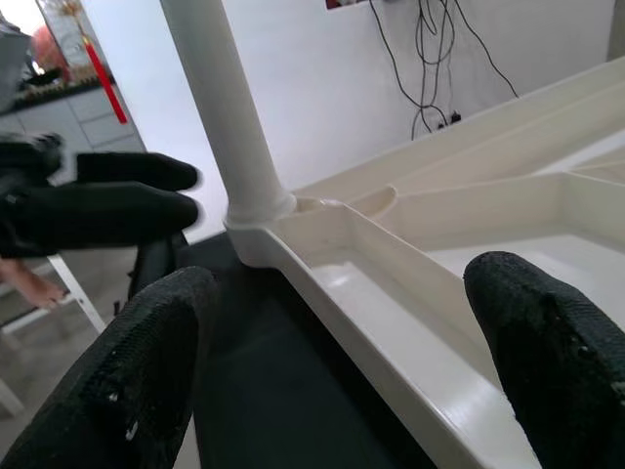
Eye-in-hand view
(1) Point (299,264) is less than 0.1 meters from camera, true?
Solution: nope
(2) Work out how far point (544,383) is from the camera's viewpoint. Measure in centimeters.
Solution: Point (544,383) sits about 7 centimeters away.
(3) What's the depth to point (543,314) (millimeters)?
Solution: That's 70 millimeters.
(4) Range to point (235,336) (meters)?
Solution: 0.25 meters from the camera.
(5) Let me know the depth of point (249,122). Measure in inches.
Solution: 10 inches or so.
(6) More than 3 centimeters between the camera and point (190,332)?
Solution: yep
